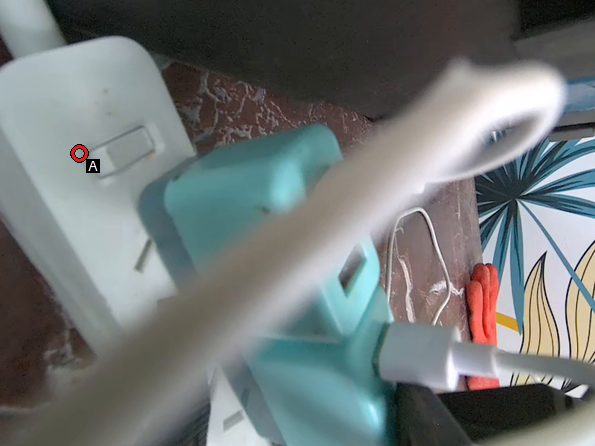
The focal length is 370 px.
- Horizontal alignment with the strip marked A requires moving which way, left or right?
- Left
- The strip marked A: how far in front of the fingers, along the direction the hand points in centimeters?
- Approx. 1.3 centimeters
